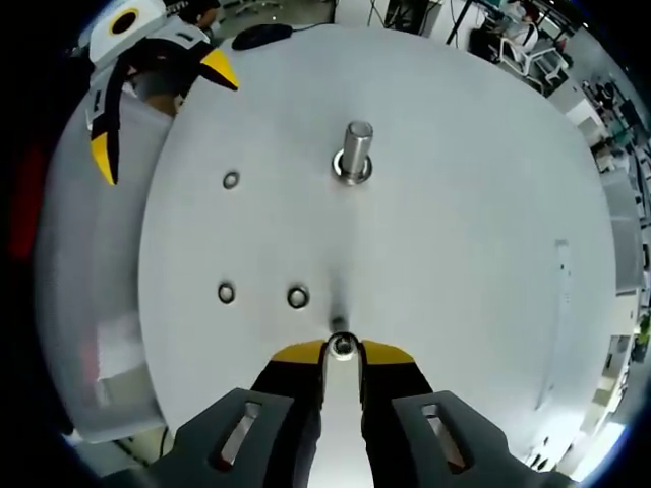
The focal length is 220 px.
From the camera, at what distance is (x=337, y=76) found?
0.22m

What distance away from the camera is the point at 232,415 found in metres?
0.04

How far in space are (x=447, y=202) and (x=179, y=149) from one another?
0.32 metres

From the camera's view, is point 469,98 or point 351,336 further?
point 469,98

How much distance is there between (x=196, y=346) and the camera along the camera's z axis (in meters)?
0.17

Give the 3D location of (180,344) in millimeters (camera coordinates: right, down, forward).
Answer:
(-160, 101, 168)

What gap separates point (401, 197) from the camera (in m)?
0.20

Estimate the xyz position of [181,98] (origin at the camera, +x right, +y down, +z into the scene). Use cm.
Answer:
(-24.4, -24.2, 21.9)

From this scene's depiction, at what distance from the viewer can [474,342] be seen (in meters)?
0.18

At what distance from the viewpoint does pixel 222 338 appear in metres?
0.17

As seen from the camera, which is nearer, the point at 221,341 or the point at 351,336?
the point at 351,336

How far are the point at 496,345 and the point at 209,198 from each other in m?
0.35

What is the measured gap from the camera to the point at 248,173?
0.645 ft

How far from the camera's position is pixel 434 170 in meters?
0.20

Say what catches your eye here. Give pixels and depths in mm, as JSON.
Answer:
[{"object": "large bolt", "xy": [354, 150], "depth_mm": 149}, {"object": "small bolt", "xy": [344, 346], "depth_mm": 122}]

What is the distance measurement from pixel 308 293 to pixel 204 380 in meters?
0.15

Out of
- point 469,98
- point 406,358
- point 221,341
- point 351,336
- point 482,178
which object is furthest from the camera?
point 469,98

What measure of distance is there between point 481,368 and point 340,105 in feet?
1.13
